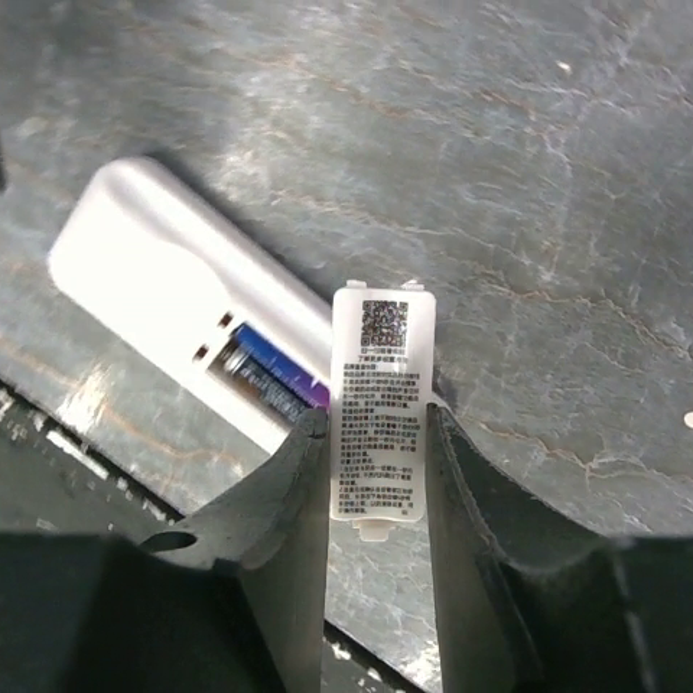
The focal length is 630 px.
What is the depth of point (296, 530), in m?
0.080
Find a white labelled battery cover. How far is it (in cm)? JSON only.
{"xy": [381, 316], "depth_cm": 14.5}
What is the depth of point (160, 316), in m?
0.184
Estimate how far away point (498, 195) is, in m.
0.180
